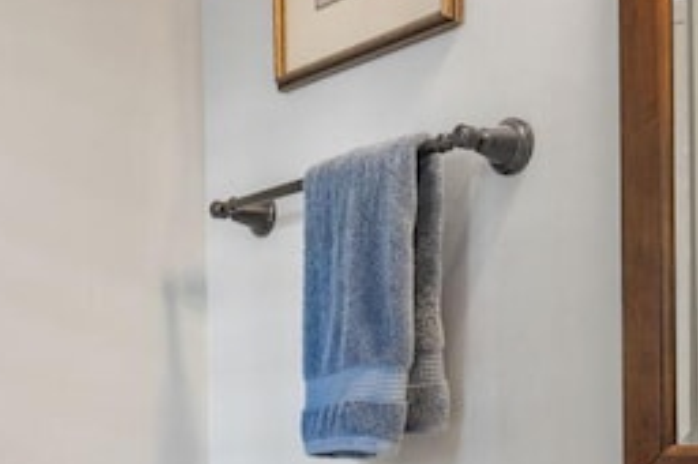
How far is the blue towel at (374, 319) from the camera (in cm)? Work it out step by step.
Edge pixels: (376, 147), (374, 458)
Real size ≈ 34.1 cm
Apparent size = √((376 − 374)² + (458 − 147)²) = 311 px
Focal length ≈ 1130 px
Distance from the camera = focal length × real size ÷ apparent size = 1130 × 34.1 ÷ 311 = 123.9 cm
